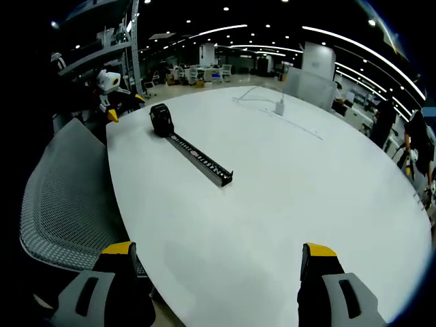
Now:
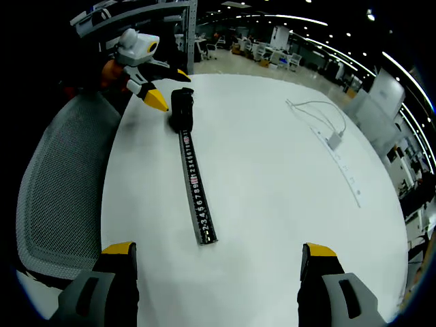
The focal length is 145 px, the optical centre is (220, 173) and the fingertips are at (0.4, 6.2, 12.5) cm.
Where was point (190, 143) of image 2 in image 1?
[178, 137]
